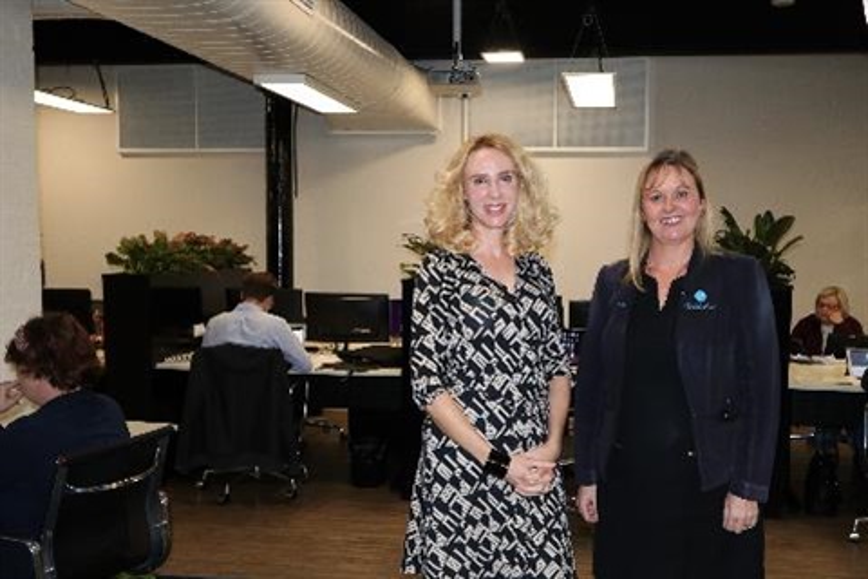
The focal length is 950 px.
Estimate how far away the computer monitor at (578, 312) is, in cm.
716.0
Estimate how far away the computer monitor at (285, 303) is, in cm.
719.5
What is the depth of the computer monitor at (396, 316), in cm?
698.8
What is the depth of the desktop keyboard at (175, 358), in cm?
633.6
